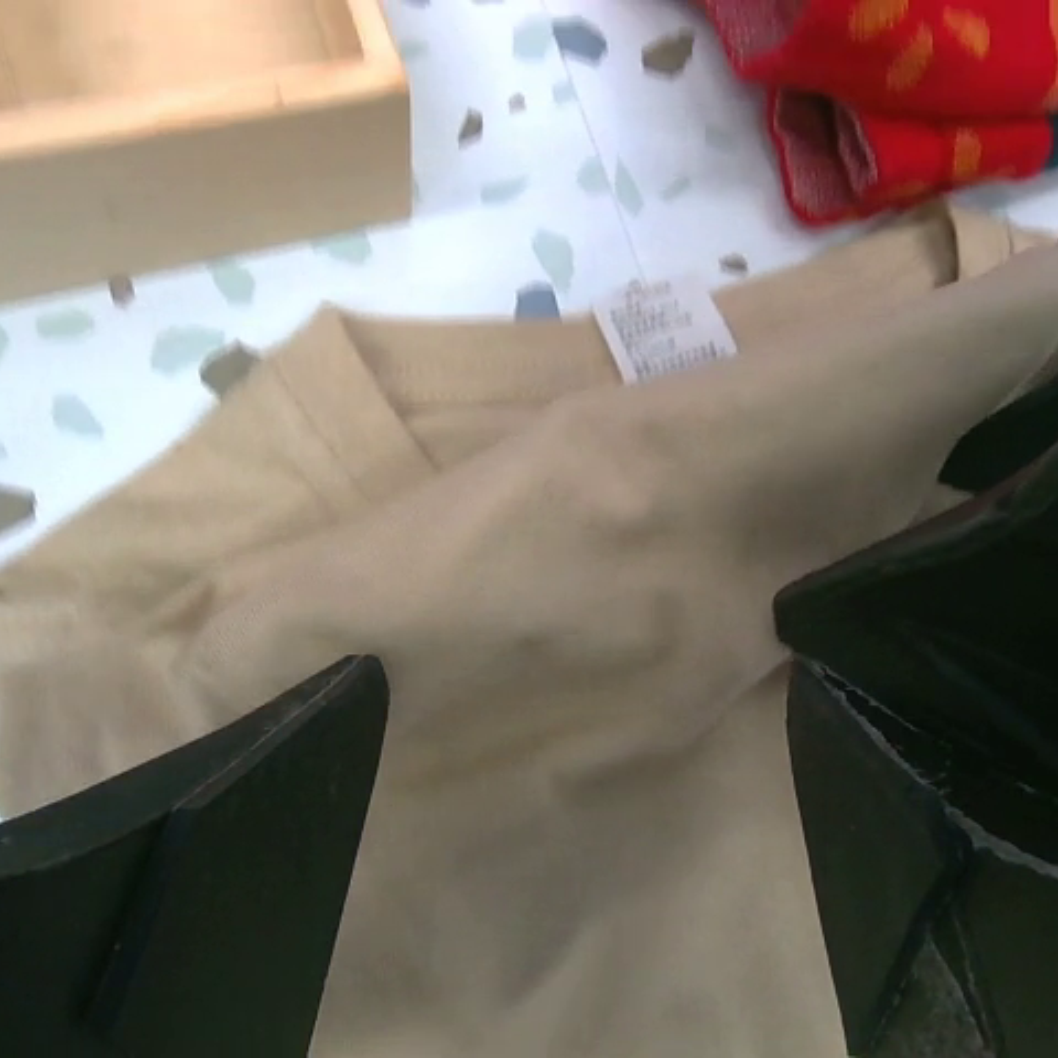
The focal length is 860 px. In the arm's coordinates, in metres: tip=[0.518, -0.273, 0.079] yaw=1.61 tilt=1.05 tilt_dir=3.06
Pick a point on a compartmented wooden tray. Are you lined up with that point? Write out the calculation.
Compartmented wooden tray: at (100, 137)
Where the gripper would land if lowered vertically: (564, 681)
Offset right in the image ≈ -0.088 m
Offset up in the image ≈ 0.094 m
Image right, in the arm's axes = (cos(yaw), sin(yaw)) = (cos(1.61), sin(1.61)) = (-0.039, 0.999)
Image up, in the arm's axes = (-sin(yaw), cos(yaw)) = (-0.999, -0.039)
Move = offset right * image right + offset up * image up = -0.088 * (-0.039, 0.999) + 0.094 * (-0.999, -0.039) = (-0.090, -0.092) m
Goal = tip + move = (0.518, -0.273) + (-0.090, -0.092) = (0.428, -0.365) m
Length of the move = sqrt((-0.090)^2 + (-0.092)^2) = 0.129 m
Lined up (within 0.02 m)? 0.129 >= 0.02, so no
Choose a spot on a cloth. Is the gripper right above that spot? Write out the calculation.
Cloth: at (904, 100)
Where the gripper would land if lowered vertically: (564, 681)
Offset right in the image ≈ 0.076 m
Offset up in the image ≈ 0.135 m
Image right, in the arm's axes = (cos(yaw), sin(yaw)) = (cos(1.61), sin(1.61)) = (-0.039, 0.999)
Image up, in the arm's axes = (-sin(yaw), cos(yaw)) = (-0.999, -0.039)
Move = offset right * image right + offset up * image up = 0.076 * (-0.039, 0.999) + 0.135 * (-0.999, -0.039) = (-0.138, 0.071) m
Goal = tip + move = (0.518, -0.273) + (-0.138, 0.071) = (0.380, -0.202) m
Length of the move = sqrt((-0.138)^2 + 0.071^2) = 0.155 m
Lined up (within 0.02 m)? 0.155 >= 0.02, so no
